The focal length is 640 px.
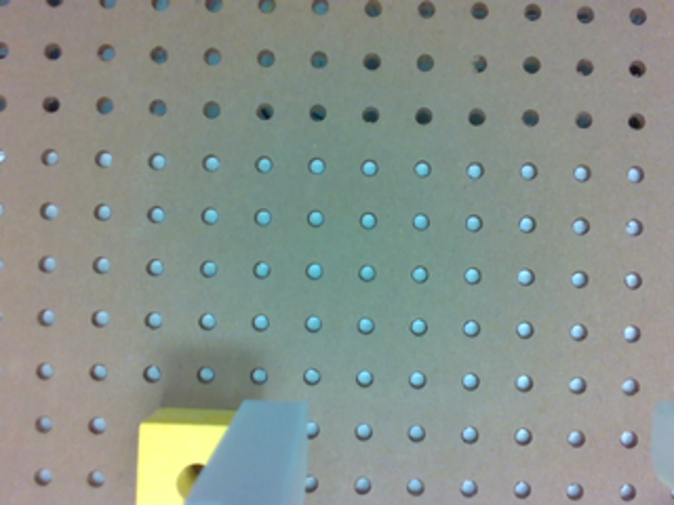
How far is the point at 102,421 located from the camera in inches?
12.28

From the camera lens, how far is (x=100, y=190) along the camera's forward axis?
1.017ft

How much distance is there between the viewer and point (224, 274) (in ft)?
1.017

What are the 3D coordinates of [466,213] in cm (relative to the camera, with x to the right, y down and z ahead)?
(6.2, -1.8, 31.1)

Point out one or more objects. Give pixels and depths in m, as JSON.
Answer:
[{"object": "yellow block", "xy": [173, 459], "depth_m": 0.279}]

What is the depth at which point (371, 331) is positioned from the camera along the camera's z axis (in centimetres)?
31.1

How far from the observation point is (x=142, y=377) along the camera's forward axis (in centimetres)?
31.0

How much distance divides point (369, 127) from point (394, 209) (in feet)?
0.135

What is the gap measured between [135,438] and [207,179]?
128 millimetres

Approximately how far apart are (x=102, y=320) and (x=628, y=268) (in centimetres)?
25.4

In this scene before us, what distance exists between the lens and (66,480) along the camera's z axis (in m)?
0.309

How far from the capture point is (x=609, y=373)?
31.2cm

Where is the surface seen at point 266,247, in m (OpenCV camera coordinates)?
(-0.035, -0.002, 0.310)

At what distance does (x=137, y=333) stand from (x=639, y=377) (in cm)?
24.1

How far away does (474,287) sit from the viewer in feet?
1.020
